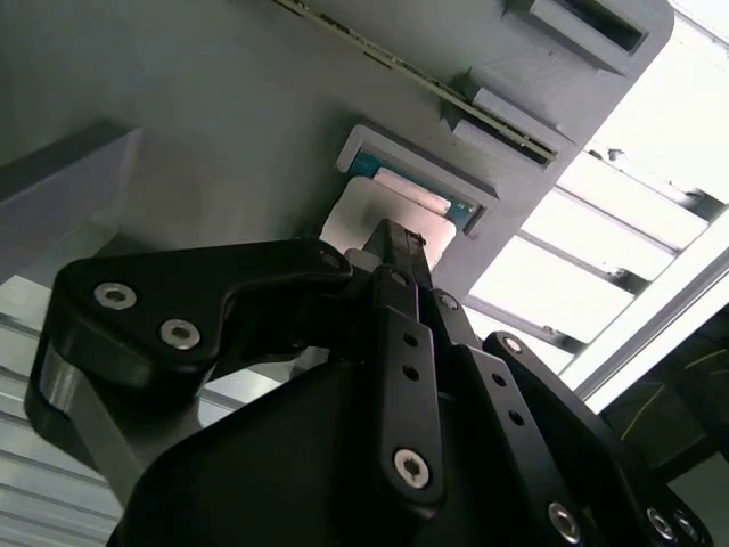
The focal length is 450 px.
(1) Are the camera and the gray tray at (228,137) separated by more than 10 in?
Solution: Nope.
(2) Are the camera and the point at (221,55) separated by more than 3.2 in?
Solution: Yep.
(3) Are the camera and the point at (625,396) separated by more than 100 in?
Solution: Nope.
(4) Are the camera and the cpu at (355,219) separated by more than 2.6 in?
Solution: Yep.
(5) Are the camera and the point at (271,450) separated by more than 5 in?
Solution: Nope.
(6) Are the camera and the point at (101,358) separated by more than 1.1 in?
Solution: Yep.
